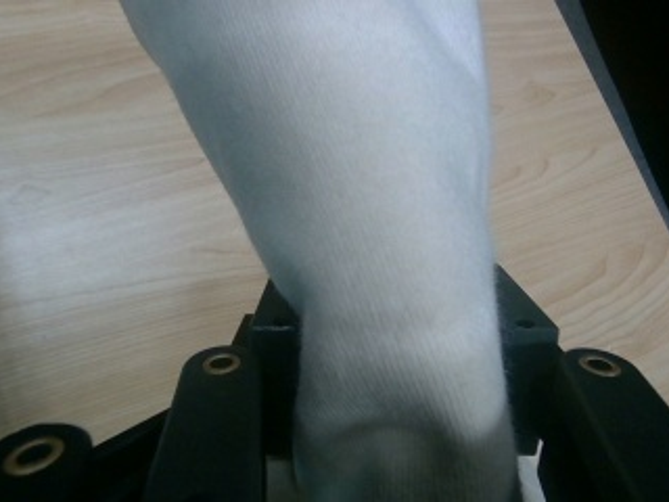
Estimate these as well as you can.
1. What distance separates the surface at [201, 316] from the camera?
27cm
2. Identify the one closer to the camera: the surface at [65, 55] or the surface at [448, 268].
the surface at [448, 268]
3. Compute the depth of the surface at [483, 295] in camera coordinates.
7cm
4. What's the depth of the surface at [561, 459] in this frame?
6cm
